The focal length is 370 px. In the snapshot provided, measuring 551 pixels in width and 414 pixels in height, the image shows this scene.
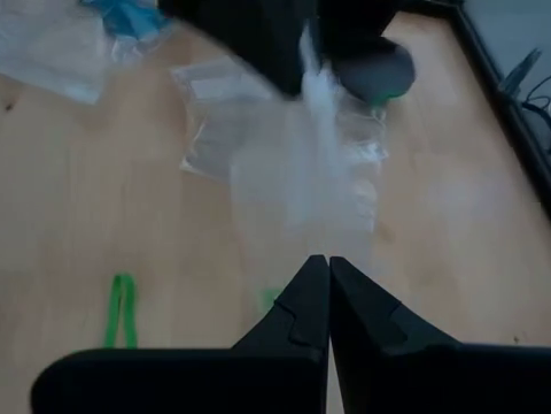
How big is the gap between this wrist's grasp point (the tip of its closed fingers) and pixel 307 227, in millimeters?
185

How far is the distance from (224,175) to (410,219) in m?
0.162

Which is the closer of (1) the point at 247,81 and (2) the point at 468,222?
(2) the point at 468,222

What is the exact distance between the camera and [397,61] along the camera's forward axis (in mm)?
348

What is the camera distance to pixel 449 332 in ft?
0.891

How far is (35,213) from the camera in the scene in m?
0.255

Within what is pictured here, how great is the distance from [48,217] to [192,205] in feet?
0.312

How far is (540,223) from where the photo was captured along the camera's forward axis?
348mm

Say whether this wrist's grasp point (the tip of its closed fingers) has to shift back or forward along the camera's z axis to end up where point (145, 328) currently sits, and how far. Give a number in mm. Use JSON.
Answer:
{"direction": "forward", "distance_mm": 123}

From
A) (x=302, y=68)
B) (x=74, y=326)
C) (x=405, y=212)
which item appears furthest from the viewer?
(x=405, y=212)

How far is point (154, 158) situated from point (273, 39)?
0.635 ft

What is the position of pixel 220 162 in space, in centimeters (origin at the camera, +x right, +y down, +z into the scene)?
(-4.4, -3.6, 30.8)

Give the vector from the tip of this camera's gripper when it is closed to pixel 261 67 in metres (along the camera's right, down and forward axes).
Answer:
(-0.019, -0.071, 0.031)

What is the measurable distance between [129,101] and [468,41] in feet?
1.392

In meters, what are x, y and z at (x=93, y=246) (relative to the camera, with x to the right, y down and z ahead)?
(-0.121, 0.026, 0.251)

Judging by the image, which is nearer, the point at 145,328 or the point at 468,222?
the point at 145,328

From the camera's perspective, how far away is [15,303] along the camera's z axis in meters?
0.225

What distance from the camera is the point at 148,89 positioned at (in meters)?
0.333

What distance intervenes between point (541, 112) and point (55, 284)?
6.788 ft

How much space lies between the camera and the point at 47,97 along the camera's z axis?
0.306 m

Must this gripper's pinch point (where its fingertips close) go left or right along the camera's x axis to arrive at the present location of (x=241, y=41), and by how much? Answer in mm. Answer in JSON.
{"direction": "left", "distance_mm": 27}

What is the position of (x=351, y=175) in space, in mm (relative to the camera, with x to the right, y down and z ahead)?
(68, -28, 330)

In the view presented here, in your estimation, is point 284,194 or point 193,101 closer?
point 284,194

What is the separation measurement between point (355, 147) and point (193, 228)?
169 millimetres

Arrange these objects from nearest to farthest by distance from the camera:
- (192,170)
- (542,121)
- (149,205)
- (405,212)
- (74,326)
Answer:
(74,326)
(149,205)
(192,170)
(405,212)
(542,121)

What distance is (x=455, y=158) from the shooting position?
0.371 metres

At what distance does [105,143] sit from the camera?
11.61 inches
